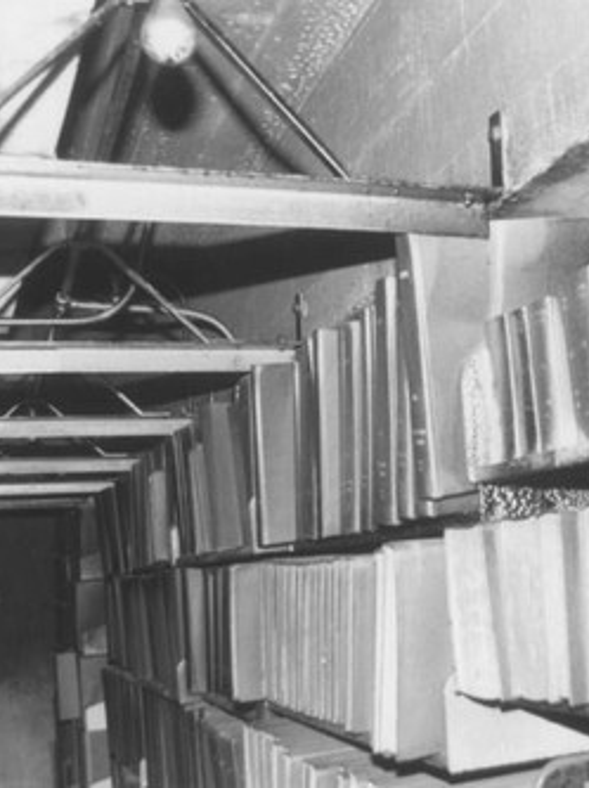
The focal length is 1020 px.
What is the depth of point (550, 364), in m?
1.386
